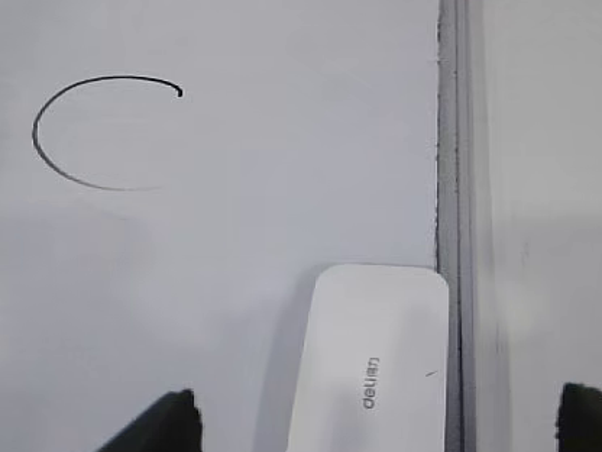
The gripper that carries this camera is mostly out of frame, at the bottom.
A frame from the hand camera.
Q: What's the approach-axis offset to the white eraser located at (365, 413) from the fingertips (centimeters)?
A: 13.4 cm
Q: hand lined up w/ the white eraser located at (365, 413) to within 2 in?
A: no
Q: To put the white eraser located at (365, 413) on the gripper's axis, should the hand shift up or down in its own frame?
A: down
